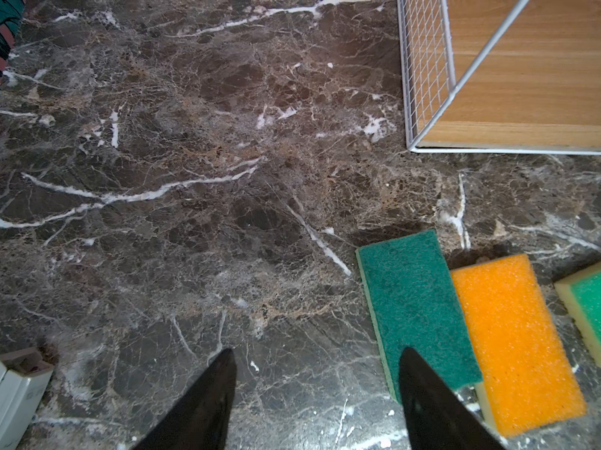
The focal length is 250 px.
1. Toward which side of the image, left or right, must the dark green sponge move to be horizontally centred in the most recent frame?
Left
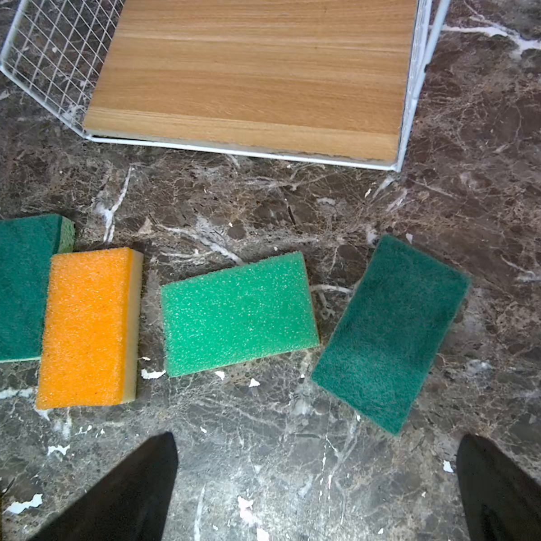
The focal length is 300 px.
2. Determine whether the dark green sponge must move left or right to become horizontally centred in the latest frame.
Left
